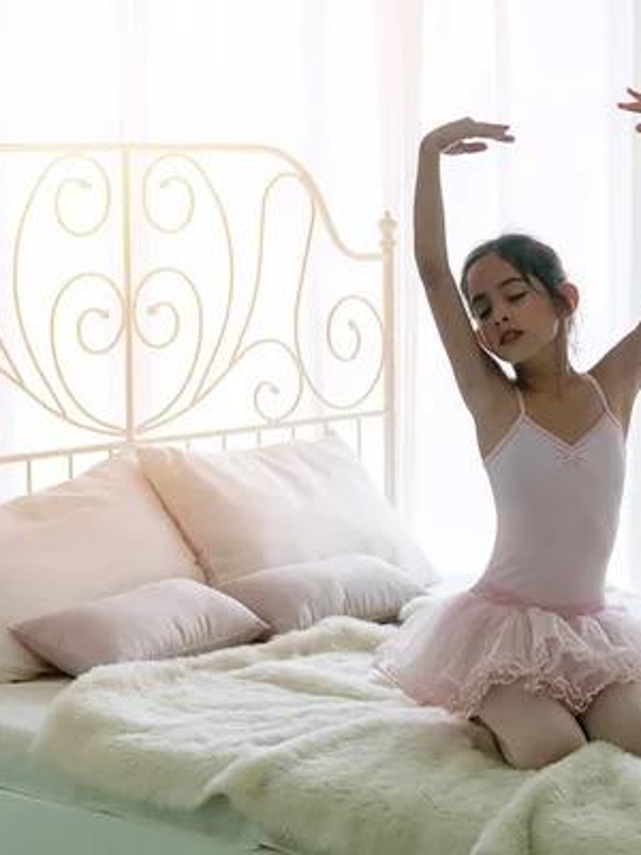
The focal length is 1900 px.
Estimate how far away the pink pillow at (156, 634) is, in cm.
290.2
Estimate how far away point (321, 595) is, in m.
3.152
